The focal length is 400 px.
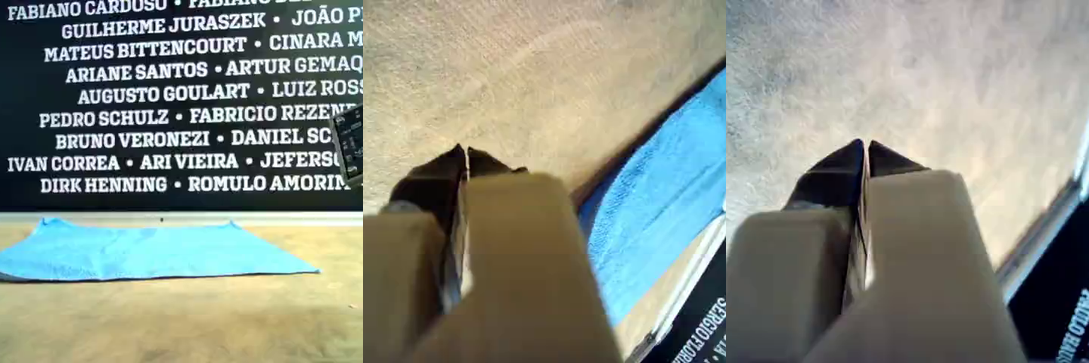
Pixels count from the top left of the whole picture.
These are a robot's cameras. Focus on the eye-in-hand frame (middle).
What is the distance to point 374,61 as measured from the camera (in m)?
0.077

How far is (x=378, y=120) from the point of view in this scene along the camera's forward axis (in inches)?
3.32

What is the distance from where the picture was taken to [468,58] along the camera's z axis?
9.4 cm

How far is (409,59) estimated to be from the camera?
0.082 m

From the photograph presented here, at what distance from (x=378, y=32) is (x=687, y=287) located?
28.38 inches

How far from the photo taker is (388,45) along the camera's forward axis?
77 mm

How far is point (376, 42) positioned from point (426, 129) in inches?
0.99

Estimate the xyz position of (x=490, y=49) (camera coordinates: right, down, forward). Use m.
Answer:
(-0.013, -0.032, 0.098)

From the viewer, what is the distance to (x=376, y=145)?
3.44 inches

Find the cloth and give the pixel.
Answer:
(670,190)

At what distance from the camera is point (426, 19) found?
3.16 inches

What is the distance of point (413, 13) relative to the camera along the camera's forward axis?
0.077 metres

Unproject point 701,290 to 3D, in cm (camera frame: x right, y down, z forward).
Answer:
(29.7, 20.5, 76.7)
